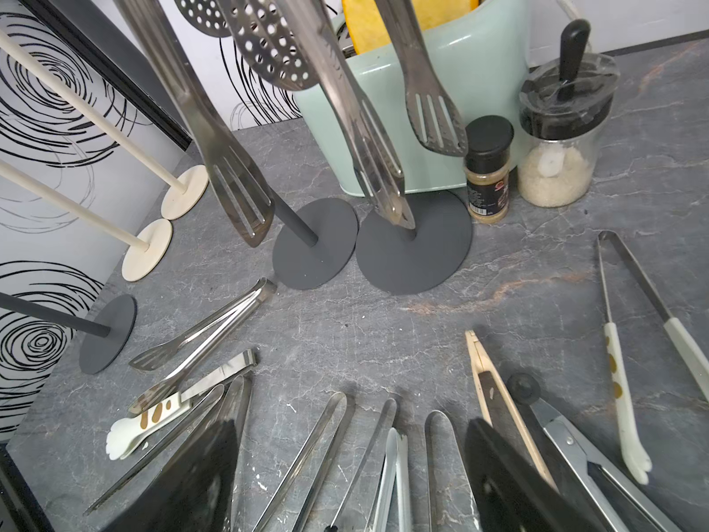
- After a horizontal flip of this photo, the spice jar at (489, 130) would be on which side of the gripper: right or left? Answer in JSON.
- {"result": "left"}
- Where should a text box go to avoid covering the spice jar, right or left? Answer in JSON.
- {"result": "left"}
